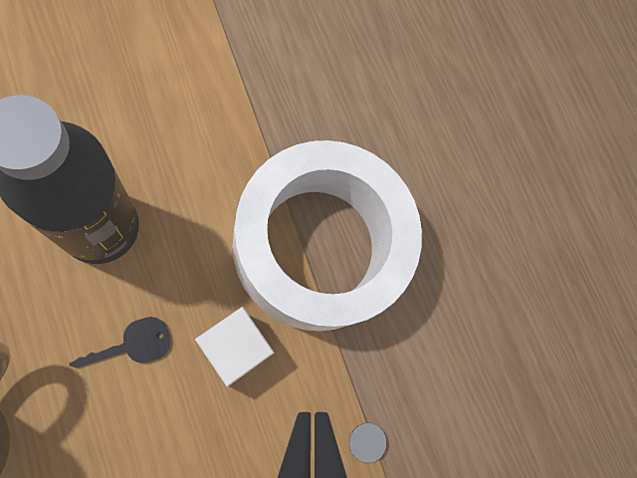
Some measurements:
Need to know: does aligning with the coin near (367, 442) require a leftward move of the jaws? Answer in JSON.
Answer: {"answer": false}
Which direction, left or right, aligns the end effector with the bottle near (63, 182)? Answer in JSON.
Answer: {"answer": "left"}
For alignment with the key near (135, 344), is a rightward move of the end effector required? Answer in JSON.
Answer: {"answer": false}
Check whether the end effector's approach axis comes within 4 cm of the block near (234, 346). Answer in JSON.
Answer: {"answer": false}
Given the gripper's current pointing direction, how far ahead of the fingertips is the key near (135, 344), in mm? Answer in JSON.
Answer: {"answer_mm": 176}
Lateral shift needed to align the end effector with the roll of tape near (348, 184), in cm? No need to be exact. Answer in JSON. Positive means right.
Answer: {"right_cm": 2}
